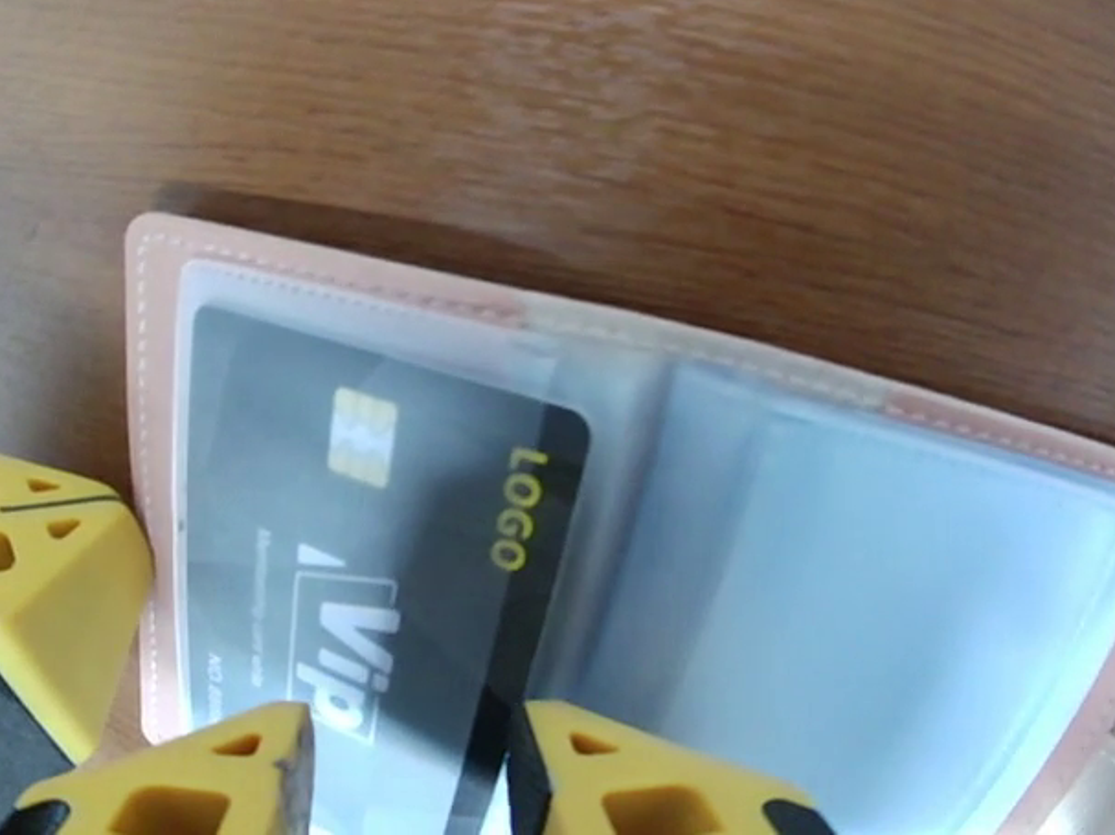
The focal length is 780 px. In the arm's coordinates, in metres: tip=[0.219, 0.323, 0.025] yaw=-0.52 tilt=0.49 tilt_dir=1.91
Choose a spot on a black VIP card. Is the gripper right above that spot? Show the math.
Black VIP card: at (382, 503)
Going straight down, the gripper lands at: (474, 686)
Offset right in the picture: about -0.012 m
Offset up in the picture: about 0.025 m
Picture right, in the arm's axes = (cos(yaw), sin(yaw)) = (cos(-0.52), sin(-0.52)) = (0.868, -0.497)
Picture up, in the arm's axes = (-sin(yaw), cos(yaw)) = (0.497, 0.868)
Move = offset right * picture right + offset up * picture up = -0.012 * (0.868, -0.497) + 0.025 * (0.497, 0.868) = (0.002, 0.028) m
New position = tip + move = (0.219, 0.323) + (0.002, 0.028) = (0.221, 0.351) m
Distance to move = sqrt(0.002^2 + 0.028^2) = 0.028 m
Lined up (within 0.02 m)? 0.028 >= 0.02, so no
